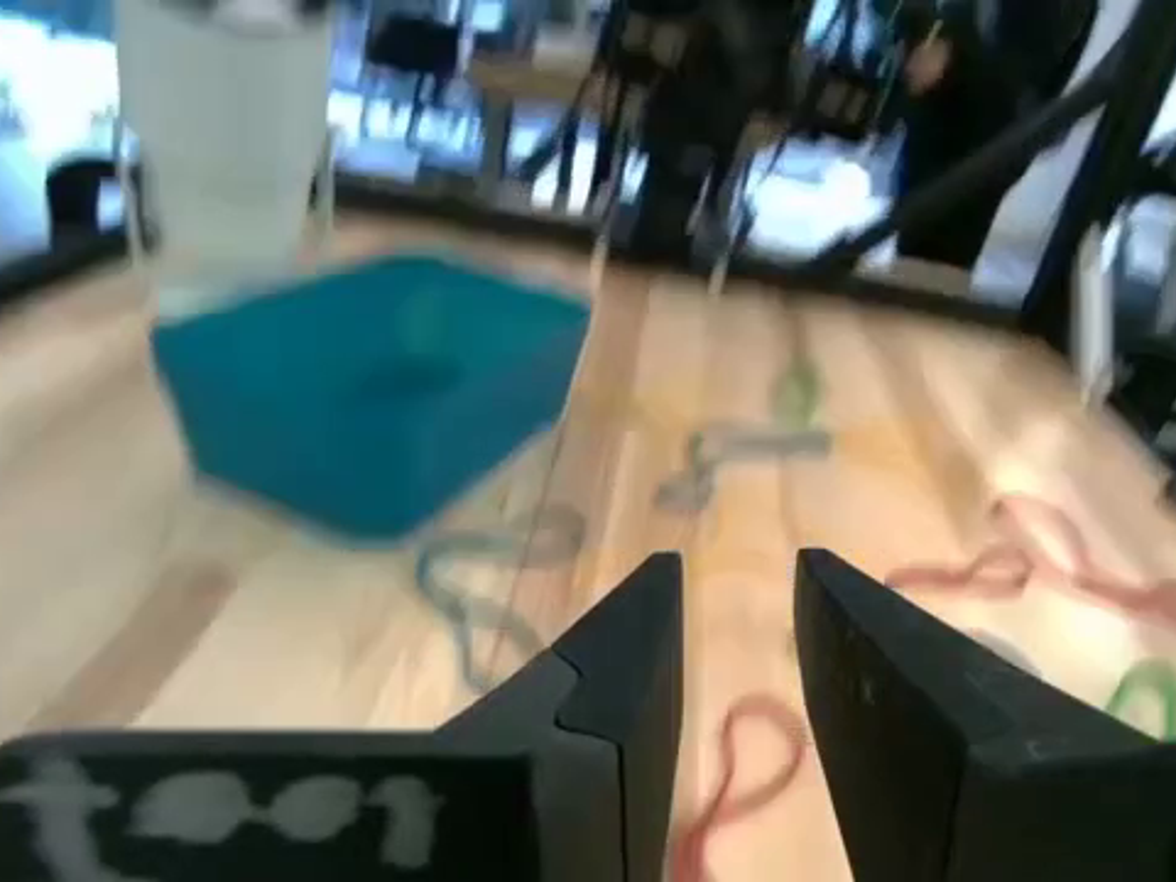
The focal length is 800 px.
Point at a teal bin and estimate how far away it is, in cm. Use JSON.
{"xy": [366, 420], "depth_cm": 30.1}
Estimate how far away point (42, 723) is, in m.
0.237
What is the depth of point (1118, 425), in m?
0.596
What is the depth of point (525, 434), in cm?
41.6
